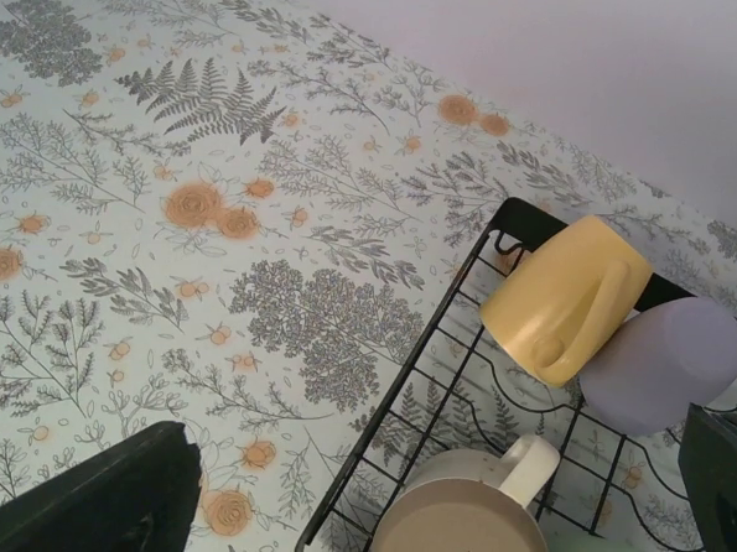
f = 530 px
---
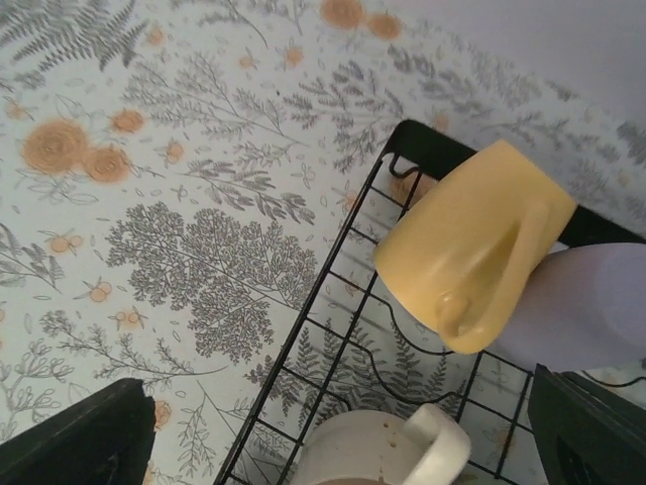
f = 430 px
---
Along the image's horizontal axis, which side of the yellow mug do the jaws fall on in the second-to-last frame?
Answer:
Left
